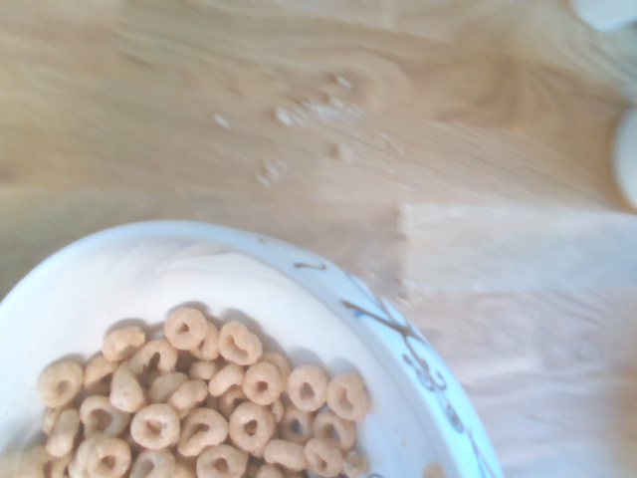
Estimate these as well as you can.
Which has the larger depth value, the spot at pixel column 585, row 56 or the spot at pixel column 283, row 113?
spot at pixel column 585, row 56

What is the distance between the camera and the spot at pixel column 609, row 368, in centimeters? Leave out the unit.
39.3

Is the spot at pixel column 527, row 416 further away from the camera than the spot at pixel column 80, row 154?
Yes.

